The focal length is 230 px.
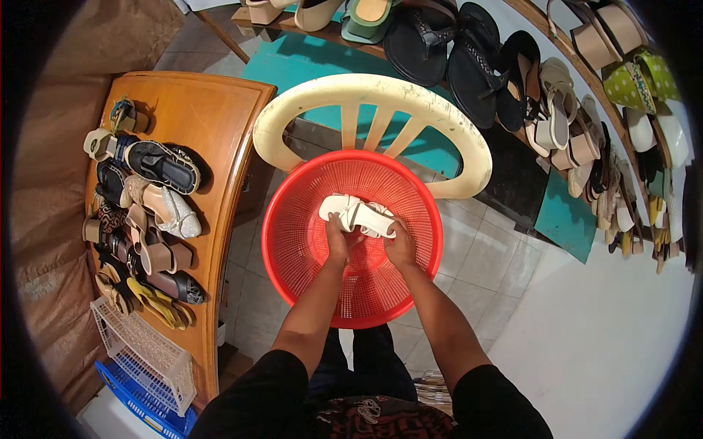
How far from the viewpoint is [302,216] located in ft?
2.19

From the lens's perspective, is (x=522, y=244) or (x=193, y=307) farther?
(x=522, y=244)

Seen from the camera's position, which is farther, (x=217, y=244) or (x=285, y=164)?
(x=285, y=164)

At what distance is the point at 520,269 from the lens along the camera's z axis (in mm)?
1275

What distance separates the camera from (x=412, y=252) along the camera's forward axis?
59.3 centimetres

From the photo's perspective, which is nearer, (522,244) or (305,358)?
(305,358)

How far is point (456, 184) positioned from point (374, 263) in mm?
438

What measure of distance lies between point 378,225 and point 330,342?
0.37m

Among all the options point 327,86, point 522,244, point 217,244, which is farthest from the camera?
point 522,244

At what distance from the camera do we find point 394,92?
0.919 feet

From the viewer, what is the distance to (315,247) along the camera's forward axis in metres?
0.73

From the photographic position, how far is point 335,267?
53.6cm

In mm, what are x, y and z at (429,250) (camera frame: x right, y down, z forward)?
(200, 92, 595)

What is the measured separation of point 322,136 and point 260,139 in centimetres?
79.2

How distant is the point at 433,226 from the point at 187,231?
568mm

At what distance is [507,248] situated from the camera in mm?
1236

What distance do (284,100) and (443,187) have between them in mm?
371

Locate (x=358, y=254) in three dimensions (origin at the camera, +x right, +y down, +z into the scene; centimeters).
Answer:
(0.3, 12.4, 74.1)

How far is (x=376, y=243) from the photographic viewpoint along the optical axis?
757mm

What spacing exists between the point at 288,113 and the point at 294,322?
36.5cm

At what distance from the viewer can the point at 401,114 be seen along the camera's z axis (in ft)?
1.11

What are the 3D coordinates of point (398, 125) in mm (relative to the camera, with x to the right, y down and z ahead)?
(75, -165, 377)

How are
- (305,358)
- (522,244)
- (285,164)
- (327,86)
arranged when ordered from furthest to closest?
(522,244) → (285,164) → (305,358) → (327,86)
